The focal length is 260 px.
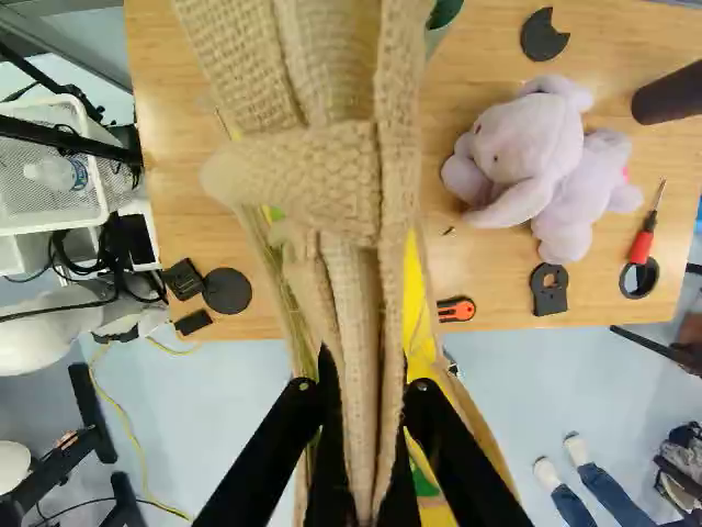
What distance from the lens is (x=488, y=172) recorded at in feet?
1.20

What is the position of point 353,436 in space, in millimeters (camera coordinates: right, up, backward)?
(-2, -57, -92)

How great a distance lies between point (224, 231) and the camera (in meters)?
0.47

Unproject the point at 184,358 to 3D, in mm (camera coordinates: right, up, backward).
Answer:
(-848, -408, -1267)

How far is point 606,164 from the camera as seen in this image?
1.156ft

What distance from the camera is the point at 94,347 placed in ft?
4.03

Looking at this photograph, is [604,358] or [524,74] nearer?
[524,74]

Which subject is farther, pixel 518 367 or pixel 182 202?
pixel 518 367

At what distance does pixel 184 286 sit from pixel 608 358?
1939 mm

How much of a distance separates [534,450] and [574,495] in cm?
30.3

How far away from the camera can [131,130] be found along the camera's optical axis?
0.55 meters

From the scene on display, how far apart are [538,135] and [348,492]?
14.85 inches

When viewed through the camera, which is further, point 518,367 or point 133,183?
point 518,367

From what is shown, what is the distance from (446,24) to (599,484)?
2.09m

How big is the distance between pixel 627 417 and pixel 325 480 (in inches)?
87.98

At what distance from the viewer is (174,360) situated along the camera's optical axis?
126.7 cm

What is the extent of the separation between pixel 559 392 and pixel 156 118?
1.96 m

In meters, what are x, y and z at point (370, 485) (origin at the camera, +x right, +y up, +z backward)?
(0.003, -0.070, -0.086)

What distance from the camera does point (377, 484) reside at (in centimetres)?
8.5

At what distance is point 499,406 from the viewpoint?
1413 mm

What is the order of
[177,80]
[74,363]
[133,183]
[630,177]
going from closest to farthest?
[177,80] → [630,177] → [133,183] → [74,363]

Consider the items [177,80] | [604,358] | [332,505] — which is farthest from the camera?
[604,358]

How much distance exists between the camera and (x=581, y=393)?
1.42 metres
